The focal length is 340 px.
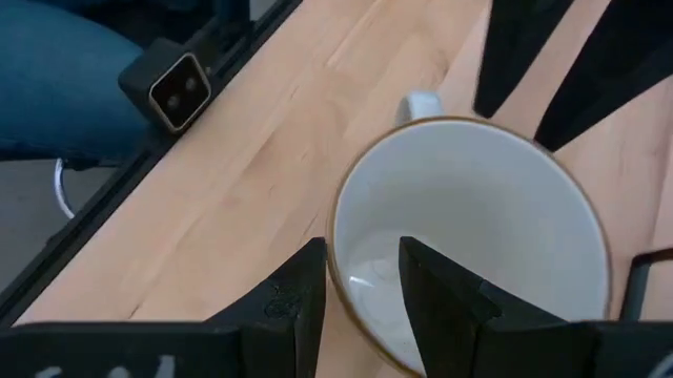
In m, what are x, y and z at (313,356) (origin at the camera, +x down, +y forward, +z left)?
(0.040, 0.081, 0.005)

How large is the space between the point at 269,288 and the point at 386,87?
0.793ft

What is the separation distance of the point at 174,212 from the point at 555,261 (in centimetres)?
21.5

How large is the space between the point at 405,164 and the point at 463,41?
0.756ft

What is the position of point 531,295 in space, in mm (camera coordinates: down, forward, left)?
(40, 128, -75)

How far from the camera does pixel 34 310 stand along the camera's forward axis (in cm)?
19.9

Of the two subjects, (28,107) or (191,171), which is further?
(28,107)

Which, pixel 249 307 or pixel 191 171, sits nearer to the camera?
pixel 249 307

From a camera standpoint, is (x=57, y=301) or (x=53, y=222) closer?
(x=57, y=301)

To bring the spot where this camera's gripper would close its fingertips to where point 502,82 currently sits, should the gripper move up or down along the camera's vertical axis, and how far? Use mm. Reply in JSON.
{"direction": "up", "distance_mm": 58}

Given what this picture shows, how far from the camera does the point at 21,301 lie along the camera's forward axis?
0.20 m

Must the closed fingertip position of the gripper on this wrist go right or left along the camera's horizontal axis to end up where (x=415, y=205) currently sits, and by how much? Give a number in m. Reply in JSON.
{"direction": "right", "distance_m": 0.024}

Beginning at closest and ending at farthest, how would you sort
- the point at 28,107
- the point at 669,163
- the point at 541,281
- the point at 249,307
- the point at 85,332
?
the point at 85,332 → the point at 249,307 → the point at 541,281 → the point at 669,163 → the point at 28,107

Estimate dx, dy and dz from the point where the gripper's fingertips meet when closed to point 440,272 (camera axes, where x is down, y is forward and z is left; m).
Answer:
(0.000, -0.030, -0.014)

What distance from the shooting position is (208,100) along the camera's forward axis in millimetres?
256

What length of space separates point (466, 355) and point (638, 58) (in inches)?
5.03

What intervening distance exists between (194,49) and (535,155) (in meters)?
0.21

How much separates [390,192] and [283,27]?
22.7 cm

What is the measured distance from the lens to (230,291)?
0.21 metres

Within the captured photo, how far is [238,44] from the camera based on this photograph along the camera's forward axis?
0.899 ft

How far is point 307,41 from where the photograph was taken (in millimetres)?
296

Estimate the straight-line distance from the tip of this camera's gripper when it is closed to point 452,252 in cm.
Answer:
5.9

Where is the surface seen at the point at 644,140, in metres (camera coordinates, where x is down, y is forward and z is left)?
(-0.041, 0.273, -0.251)

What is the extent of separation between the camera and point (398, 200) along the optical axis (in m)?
0.14

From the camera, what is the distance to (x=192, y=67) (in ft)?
0.75

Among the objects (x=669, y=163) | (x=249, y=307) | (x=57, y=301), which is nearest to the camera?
(x=249, y=307)

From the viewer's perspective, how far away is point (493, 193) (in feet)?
0.45
